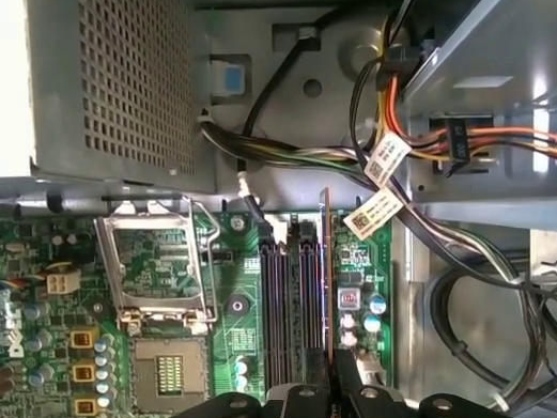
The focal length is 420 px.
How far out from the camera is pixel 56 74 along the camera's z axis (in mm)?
88

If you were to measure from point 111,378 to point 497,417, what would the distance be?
0.646ft

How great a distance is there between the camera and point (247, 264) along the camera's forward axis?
22.1cm

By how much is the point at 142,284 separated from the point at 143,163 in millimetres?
109

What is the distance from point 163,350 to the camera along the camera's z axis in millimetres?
222

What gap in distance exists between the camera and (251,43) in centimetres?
23.0

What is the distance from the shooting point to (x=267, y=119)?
229 millimetres

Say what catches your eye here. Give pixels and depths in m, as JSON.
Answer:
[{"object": "processor socket", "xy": [169, 375], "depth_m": 0.223}]

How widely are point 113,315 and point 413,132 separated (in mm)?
185

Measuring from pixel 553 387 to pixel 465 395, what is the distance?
0.230 feet

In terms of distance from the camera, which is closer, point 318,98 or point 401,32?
point 401,32

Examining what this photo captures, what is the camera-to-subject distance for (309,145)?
0.228 metres

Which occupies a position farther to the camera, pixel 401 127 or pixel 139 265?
pixel 139 265

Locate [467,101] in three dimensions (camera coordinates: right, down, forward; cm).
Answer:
(8.4, -4.8, 18.5)

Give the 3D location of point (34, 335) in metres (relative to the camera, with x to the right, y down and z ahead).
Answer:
(-0.130, 0.068, 0.227)

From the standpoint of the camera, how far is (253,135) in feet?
0.744

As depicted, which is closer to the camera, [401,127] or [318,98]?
[401,127]

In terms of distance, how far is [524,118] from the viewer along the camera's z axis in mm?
208
